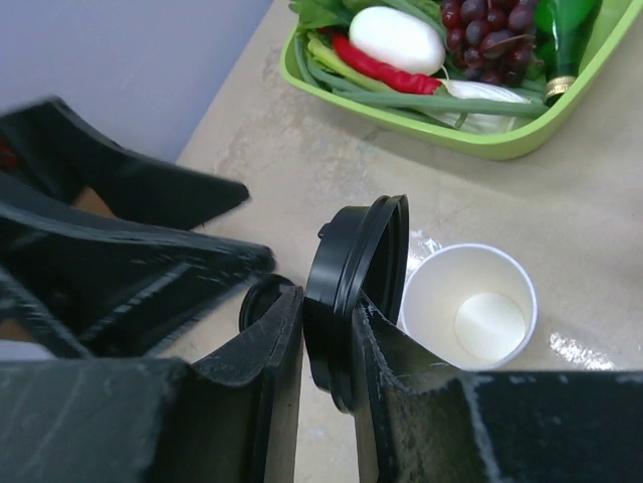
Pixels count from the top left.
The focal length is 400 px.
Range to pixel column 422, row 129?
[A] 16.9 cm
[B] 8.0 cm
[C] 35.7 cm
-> C
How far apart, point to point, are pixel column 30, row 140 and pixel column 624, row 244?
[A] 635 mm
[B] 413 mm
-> B
